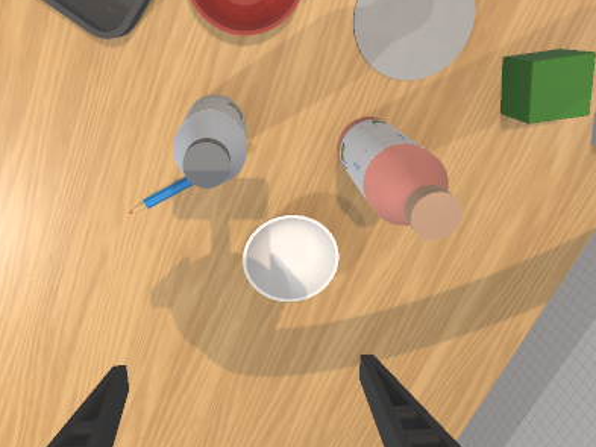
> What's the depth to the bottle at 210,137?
Roughly 32.7 cm
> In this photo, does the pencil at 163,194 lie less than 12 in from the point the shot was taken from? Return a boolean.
False
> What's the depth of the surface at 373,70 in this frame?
Roughly 43.8 cm
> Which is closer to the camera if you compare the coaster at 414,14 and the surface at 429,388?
The coaster at 414,14
